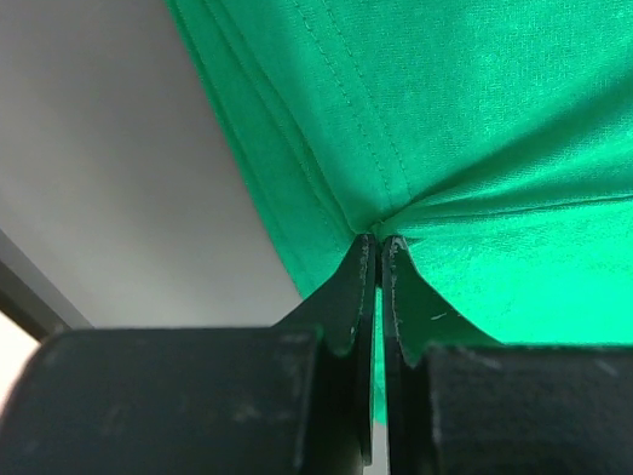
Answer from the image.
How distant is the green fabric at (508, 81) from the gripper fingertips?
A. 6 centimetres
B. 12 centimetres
A.
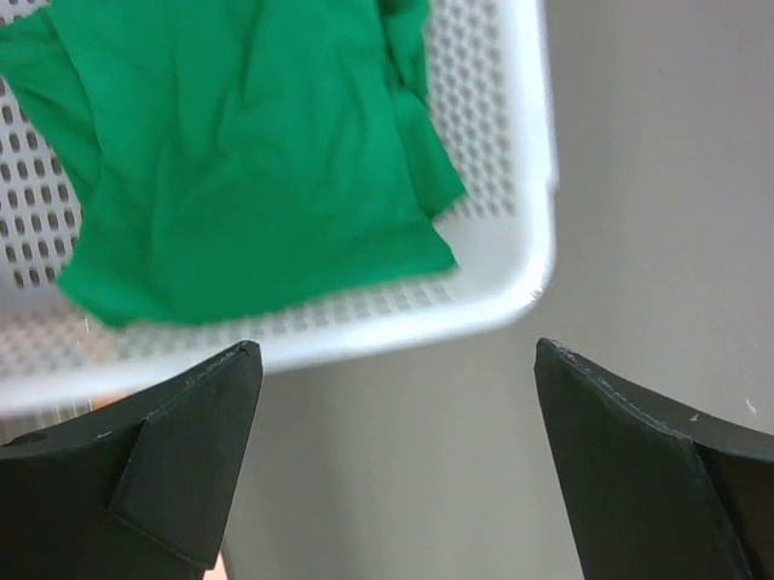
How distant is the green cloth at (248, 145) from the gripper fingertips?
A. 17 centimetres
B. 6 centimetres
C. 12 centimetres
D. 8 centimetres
A.
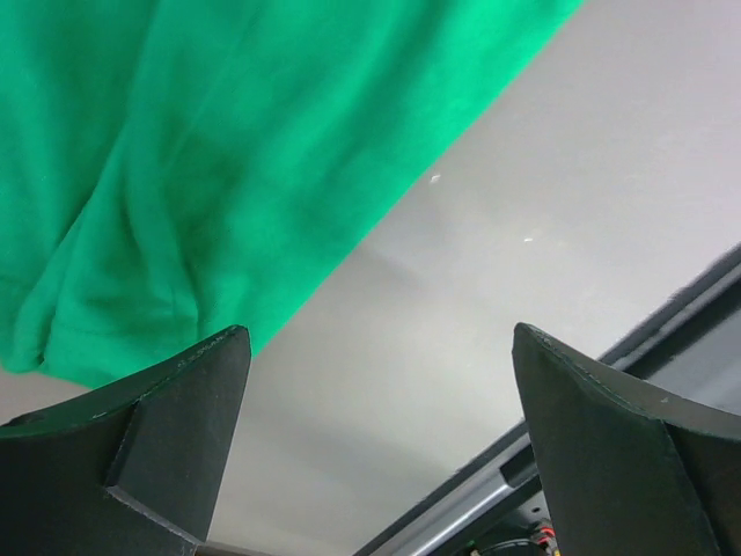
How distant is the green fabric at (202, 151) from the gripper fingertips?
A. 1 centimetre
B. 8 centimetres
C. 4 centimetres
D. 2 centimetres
B.
